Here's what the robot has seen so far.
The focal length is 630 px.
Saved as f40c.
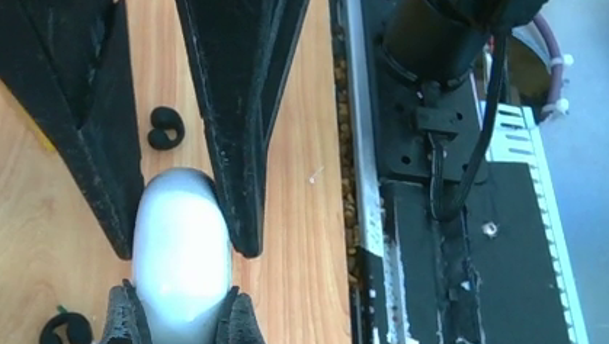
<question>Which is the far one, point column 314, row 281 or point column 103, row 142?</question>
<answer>point column 314, row 281</answer>
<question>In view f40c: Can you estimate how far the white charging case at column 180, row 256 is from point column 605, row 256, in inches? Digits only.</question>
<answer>14.1</answer>
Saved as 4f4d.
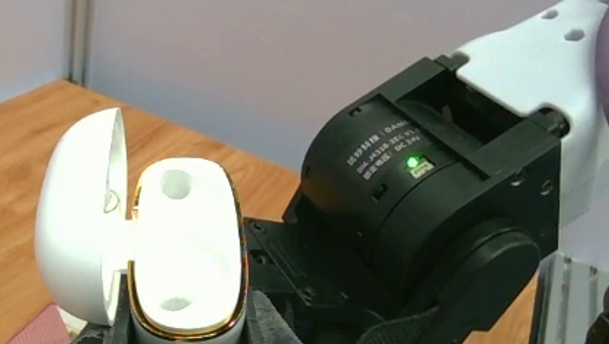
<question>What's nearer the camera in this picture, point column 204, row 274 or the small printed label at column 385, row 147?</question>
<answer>point column 204, row 274</answer>
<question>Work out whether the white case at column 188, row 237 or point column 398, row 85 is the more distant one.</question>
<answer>point column 398, row 85</answer>
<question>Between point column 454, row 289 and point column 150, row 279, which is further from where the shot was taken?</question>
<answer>point column 454, row 289</answer>
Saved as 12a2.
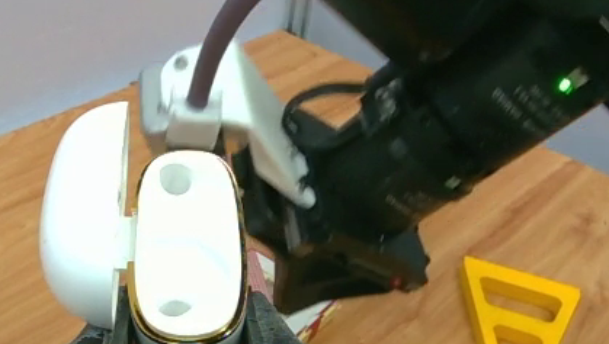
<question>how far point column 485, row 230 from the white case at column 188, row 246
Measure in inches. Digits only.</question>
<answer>22.0</answer>
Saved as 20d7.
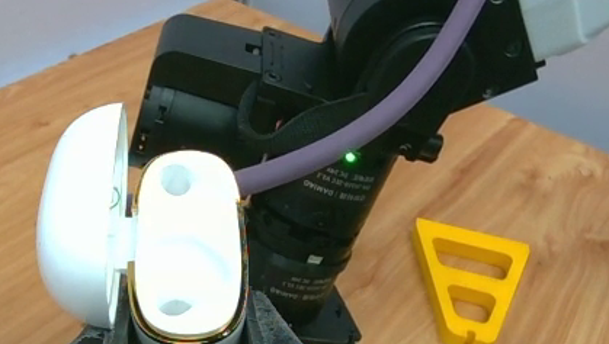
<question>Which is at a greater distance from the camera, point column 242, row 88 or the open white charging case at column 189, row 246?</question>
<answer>point column 242, row 88</answer>
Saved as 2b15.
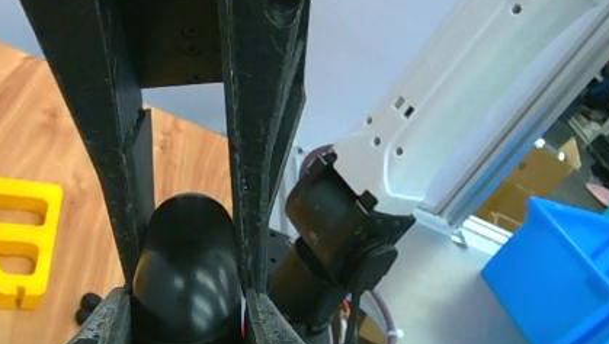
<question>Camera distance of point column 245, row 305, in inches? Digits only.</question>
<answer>5.3</answer>
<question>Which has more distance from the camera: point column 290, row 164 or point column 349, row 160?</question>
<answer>point column 290, row 164</answer>
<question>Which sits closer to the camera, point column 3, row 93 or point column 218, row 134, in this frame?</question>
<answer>point column 3, row 93</answer>
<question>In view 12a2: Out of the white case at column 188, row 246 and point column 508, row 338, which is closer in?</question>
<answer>white case at column 188, row 246</answer>
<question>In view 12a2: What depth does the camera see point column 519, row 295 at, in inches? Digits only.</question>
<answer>22.3</answer>
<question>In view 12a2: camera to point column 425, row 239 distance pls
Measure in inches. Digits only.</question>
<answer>24.4</answer>
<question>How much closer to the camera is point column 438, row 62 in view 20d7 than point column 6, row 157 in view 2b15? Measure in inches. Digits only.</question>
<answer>11.8</answer>
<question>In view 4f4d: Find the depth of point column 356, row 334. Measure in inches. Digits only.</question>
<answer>8.6</answer>
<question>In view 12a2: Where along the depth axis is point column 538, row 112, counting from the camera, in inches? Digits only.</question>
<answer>9.8</answer>
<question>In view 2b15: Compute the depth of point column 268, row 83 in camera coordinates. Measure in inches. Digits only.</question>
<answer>5.9</answer>
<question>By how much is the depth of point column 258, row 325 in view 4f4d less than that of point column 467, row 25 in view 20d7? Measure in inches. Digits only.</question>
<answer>4.1</answer>
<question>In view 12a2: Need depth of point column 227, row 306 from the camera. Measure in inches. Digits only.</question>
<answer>4.5</answer>
